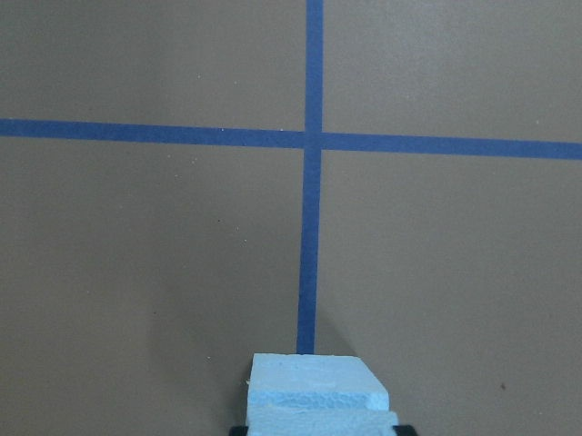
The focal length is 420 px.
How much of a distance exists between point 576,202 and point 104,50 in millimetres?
286

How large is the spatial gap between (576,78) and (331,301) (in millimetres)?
194

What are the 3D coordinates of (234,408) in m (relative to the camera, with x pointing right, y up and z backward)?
(-0.031, -0.104, -0.233)

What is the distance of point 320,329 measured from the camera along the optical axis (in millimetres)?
237

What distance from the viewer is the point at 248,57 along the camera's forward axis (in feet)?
0.794

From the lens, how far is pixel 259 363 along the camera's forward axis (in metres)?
0.213

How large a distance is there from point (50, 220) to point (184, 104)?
0.099 m

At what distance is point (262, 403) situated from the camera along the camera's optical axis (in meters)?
0.170

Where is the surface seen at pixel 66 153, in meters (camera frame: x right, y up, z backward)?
(-0.126, 0.038, -0.237)

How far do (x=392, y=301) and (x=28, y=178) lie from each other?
21.6cm

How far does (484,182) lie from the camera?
0.796 feet

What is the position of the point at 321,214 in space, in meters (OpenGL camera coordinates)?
(0.017, 0.003, -0.239)

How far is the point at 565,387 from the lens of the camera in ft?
0.784

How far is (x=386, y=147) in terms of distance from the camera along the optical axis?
24.2 cm

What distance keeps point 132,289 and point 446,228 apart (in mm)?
180

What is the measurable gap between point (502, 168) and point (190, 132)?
180 mm

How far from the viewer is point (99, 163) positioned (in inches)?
9.35

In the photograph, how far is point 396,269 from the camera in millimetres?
239
